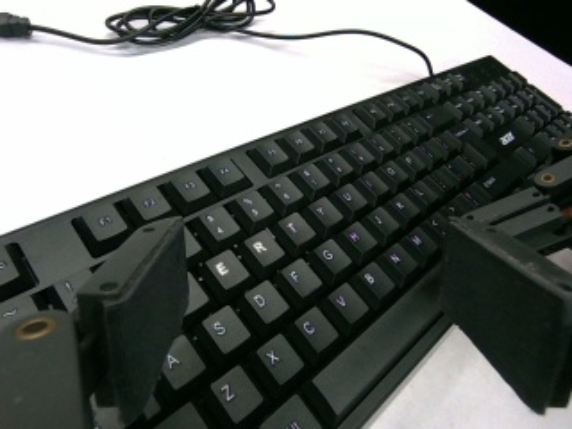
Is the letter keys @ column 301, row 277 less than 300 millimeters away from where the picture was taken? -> yep
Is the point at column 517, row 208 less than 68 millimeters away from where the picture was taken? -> nope
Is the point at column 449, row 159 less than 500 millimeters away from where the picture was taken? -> yep
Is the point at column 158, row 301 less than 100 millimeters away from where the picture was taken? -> yep
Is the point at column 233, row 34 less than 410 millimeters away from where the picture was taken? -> yep
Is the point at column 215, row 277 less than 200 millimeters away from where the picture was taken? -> yep
